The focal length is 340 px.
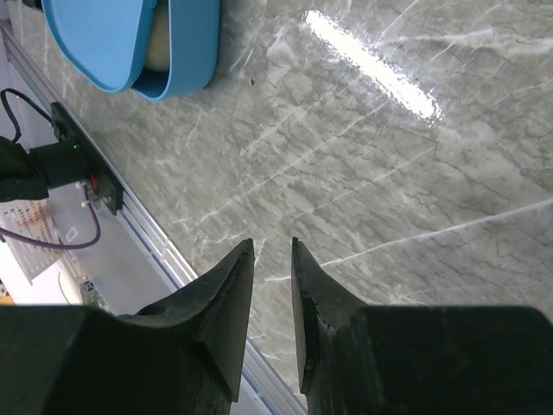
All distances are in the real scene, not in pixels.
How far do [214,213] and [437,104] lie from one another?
0.755 ft

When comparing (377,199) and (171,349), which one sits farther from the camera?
(377,199)

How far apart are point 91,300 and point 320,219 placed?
82.2 cm

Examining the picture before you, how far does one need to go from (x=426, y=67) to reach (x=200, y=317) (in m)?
0.15

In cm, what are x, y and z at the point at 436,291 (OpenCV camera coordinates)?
(9.0, 5.1, 19.8)

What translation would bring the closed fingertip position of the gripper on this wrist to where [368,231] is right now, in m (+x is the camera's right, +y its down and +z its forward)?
(0.060, -0.002, 0.067)

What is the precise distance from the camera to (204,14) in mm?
216

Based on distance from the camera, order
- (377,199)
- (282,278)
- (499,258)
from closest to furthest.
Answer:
(499,258) → (377,199) → (282,278)

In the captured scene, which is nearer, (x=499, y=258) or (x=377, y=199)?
(x=499, y=258)

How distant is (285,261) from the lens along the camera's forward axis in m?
0.29

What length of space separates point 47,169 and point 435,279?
1.641 ft

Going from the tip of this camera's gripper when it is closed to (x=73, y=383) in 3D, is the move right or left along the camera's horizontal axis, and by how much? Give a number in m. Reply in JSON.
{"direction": "left", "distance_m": 0.016}

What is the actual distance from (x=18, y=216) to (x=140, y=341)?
990mm

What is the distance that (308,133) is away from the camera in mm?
220

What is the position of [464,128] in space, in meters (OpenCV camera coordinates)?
(0.085, -0.036, 0.157)

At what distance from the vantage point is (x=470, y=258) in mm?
178

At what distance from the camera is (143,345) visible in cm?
4.6

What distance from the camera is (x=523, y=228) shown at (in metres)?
0.15

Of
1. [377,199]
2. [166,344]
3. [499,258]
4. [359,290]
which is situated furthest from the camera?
[359,290]

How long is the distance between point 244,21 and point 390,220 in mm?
159

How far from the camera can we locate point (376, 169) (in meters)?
0.20

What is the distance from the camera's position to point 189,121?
30.6cm

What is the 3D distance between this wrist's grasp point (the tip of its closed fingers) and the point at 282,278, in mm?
155

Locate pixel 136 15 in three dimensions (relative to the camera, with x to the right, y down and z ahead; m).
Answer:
(-0.094, -0.123, 0.218)

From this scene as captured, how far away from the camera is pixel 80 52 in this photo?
0.871ft

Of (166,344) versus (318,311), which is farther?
(318,311)

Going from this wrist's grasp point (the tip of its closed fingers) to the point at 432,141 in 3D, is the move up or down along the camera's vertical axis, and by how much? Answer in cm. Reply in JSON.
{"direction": "up", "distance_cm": 5.1}
